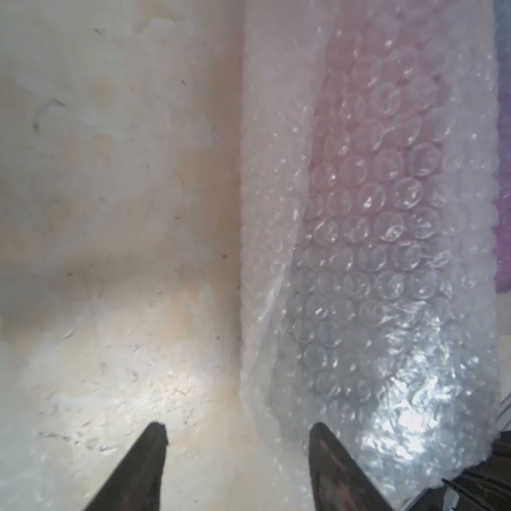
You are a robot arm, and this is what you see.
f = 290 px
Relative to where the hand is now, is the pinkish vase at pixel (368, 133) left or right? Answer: The answer is right.
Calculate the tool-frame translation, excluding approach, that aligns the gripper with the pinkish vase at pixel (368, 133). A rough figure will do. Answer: Move the gripper 0.05 m right and 0.08 m up.
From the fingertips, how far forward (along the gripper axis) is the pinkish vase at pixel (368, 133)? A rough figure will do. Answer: Approx. 0.04 m.
